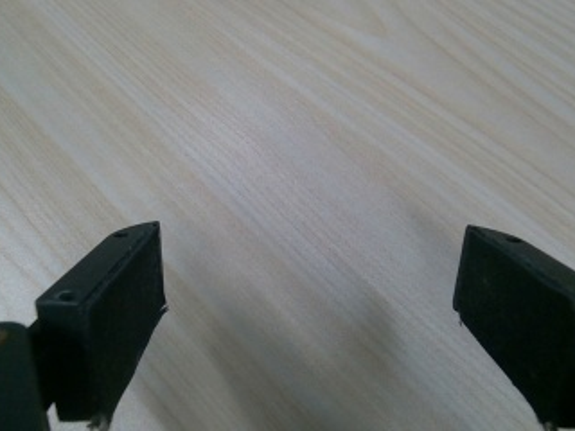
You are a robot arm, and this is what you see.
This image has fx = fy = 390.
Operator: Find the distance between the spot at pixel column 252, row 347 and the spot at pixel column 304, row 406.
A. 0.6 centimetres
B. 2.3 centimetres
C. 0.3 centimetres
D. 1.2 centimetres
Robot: B.
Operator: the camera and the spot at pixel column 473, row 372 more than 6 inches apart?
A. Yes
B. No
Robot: B.
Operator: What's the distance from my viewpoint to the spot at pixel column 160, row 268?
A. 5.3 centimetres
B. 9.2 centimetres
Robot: B.
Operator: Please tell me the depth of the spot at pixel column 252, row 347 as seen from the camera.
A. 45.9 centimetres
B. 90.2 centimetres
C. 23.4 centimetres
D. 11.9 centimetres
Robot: D.
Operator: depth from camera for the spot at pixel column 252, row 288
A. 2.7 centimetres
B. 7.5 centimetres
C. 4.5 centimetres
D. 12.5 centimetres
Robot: D.
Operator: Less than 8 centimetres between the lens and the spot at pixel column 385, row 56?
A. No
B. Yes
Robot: A.
